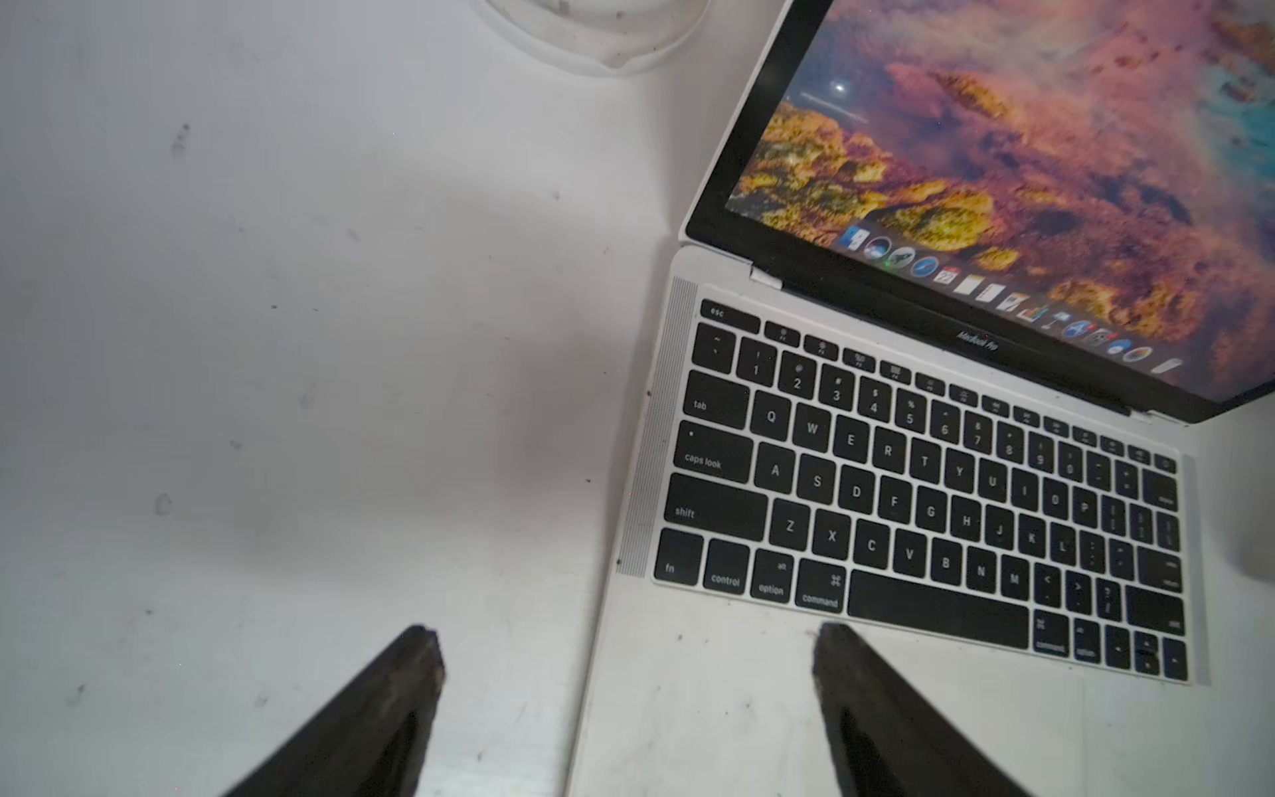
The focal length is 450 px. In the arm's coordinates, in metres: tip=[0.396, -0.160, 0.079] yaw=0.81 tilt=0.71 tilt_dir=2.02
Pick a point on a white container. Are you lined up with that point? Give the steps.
White container: pixel (595, 37)
Where the gripper would land, going straight down: (578, 580)
Offset right in the image ≈ 0.001 m
Offset up in the image ≈ 0.192 m
Image right, in the arm's axes = (cos(yaw), sin(yaw)) = (cos(0.81), sin(0.81)) = (0.689, 0.724)
Image up, in the arm's axes = (-sin(yaw), cos(yaw)) = (-0.724, 0.689)
Move = offset right * image right + offset up * image up = 0.001 * (0.689, 0.724) + 0.192 * (-0.724, 0.689) = (-0.138, 0.133) m
New position = tip + move = (0.396, -0.160) + (-0.138, 0.133) = (0.258, -0.027) m
Length of the move = sqrt((-0.138)^2 + 0.133^2) = 0.192 m
Lined up (within 0.02 m)? 0.192 >= 0.02, so no
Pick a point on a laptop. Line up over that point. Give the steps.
Laptop: pixel (971, 291)
Where the gripper would land, going straight down: (578, 580)
Offset right in the image ≈ 0.155 m
Offset up in the image ≈ 0.102 m
Image right, in the arm's axes = (cos(yaw), sin(yaw)) = (cos(0.81), sin(0.81)) = (0.689, 0.724)
Image up, in the arm's axes = (-sin(yaw), cos(yaw)) = (-0.724, 0.689)
Move = offset right * image right + offset up * image up = 0.155 * (0.689, 0.724) + 0.102 * (-0.724, 0.689) = (0.033, 0.182) m
New position = tip + move = (0.396, -0.160) + (0.033, 0.182) = (0.429, 0.022) m
Length of the move = sqrt(0.033^2 + 0.182^2) = 0.185 m
Lined up to begin with (within 0.02 m)? 0.185 >= 0.02, so no
